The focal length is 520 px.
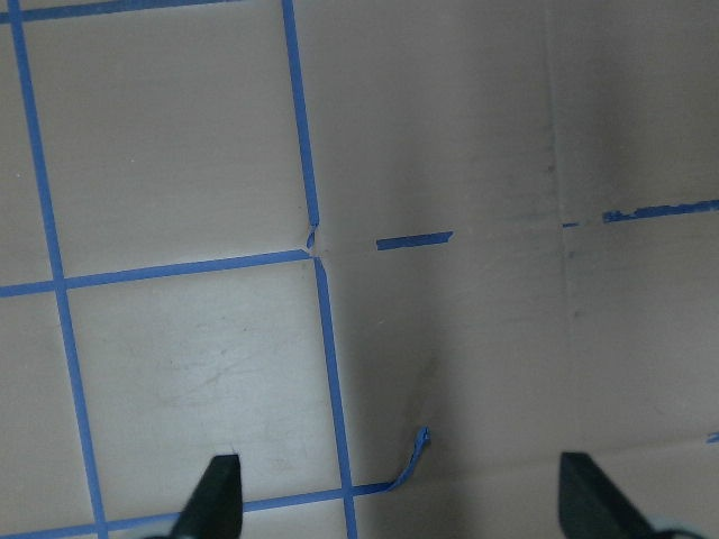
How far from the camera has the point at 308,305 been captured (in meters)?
0.502

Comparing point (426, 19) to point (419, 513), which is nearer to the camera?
point (426, 19)

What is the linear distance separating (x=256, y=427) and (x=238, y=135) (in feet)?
0.921

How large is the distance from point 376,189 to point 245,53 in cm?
17.3

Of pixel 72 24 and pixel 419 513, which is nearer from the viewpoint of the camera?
pixel 72 24

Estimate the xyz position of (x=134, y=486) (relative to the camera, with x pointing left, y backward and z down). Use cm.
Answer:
(22.4, -50.6, 21.3)

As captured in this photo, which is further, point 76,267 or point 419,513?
point 419,513

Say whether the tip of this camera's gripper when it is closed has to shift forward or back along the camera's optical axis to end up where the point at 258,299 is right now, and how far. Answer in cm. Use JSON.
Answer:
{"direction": "forward", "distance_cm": 33.8}

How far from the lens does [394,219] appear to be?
0.500 meters

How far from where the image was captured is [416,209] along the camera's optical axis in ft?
1.641

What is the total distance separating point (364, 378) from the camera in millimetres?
512

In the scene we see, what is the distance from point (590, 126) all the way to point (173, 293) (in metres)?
0.432

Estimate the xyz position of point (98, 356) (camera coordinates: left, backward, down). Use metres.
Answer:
(0.253, -0.493, 0.083)

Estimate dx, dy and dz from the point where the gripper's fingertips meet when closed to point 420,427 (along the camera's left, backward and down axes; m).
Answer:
(-0.045, -0.359, 0.100)

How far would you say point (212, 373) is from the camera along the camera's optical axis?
501 mm

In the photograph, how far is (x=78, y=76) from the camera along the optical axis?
1.541 feet

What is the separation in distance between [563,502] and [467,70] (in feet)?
1.421

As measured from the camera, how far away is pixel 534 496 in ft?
1.751

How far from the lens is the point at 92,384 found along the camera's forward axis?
49.5 cm

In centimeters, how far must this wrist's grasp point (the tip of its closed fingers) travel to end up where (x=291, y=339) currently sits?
35.3

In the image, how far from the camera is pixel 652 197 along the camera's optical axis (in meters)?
0.514

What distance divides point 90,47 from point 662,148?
549 millimetres

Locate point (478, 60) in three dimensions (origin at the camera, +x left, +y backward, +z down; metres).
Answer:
(-0.108, -0.491, -0.198)

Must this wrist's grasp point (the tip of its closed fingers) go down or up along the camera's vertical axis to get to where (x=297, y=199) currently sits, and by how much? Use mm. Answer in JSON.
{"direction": "up", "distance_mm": 124}

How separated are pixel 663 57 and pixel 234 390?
527 mm
